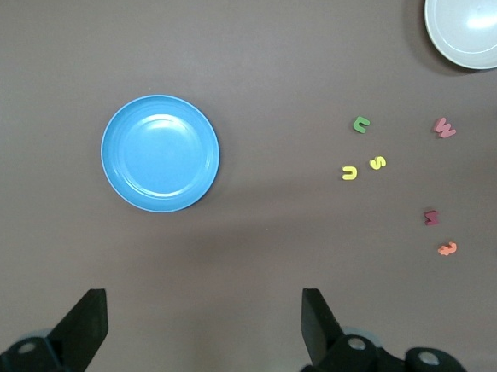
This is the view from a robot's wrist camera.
Is the gripper currently to the right of the blue plate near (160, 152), so that it must move left? Answer: Yes.
What's the distance to the blue plate from the camera position? Answer: 56.9 cm from the camera.
